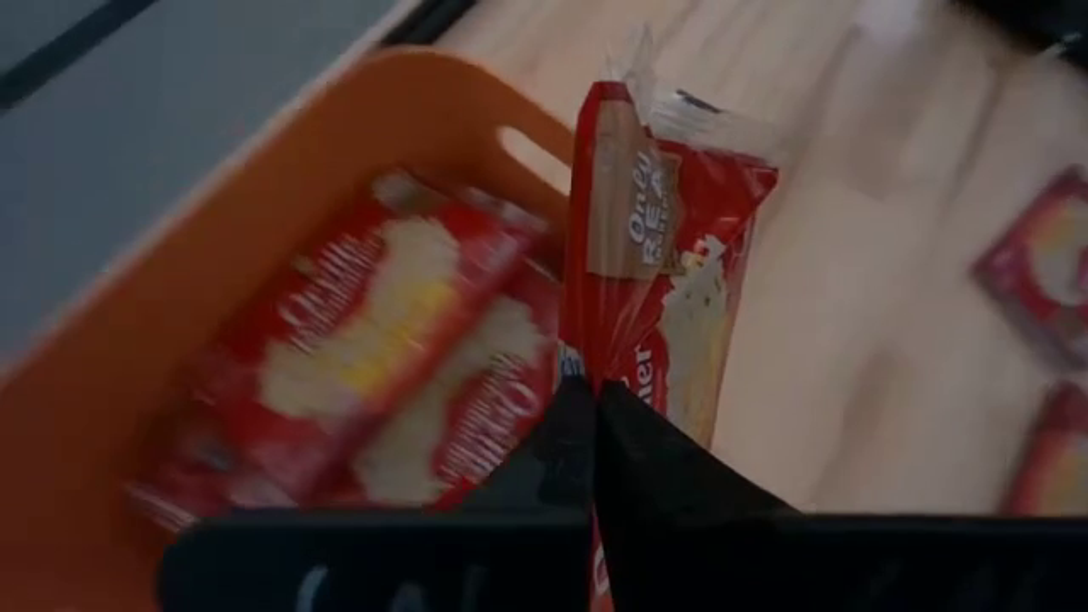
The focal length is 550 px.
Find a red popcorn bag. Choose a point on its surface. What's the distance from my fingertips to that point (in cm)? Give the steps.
Where the fingertips would meet: pixel (598, 407), depth ≈ 11.0 cm
Red popcorn bag: pixel (342, 337), depth ≈ 24.7 cm
Ahead = object depth - fingertip depth = 24.7 - 11.0 = 13.7 cm
Right of the fingertips ≈ -10.2 cm
Down from the fingertips ≈ -0.7 cm
Distance = √(ahead² + right² + down²) = √(13.7² + (-10.2)² + (-0.7)²) = 17.1 cm
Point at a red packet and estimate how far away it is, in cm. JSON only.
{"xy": [1032, 266], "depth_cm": 42.0}
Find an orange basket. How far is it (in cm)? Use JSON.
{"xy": [405, 107], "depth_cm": 27.4}
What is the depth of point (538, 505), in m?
0.060
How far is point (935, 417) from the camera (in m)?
0.379
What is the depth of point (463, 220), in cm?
27.5
